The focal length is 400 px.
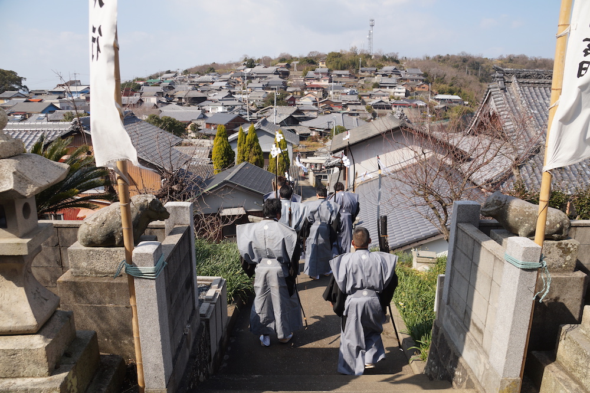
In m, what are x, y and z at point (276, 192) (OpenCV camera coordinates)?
(-0.42, -0.09, 9.09)

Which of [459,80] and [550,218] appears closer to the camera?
[550,218]

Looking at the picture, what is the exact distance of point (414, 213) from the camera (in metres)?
13.0

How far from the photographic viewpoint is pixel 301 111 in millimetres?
62031

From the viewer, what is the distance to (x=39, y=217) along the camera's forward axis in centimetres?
714

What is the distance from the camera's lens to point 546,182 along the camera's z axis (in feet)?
11.1

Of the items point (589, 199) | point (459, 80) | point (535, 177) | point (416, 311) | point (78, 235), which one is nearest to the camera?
point (78, 235)

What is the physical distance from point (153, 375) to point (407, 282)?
5303mm

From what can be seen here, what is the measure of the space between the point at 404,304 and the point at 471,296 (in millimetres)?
2587

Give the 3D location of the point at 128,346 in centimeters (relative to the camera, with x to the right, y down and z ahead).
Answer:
(-168, 151, 407)

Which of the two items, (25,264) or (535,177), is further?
(535,177)

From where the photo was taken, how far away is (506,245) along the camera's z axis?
3855mm

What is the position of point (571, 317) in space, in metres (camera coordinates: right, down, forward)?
(2.85, 1.24, 4.15)

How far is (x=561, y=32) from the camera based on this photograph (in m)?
3.15

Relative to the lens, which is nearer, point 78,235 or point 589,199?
point 78,235

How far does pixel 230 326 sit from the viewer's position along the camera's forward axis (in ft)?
21.1

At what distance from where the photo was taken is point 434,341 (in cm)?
528

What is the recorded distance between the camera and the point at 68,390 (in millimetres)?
3074

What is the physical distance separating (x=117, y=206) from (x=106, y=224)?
1.06ft

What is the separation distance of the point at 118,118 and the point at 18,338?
1.83 metres

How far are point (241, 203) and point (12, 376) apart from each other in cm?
1325

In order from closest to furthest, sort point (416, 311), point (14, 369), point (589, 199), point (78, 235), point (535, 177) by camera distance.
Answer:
point (14, 369) < point (78, 235) < point (416, 311) < point (589, 199) < point (535, 177)

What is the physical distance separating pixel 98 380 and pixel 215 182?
44.1 ft
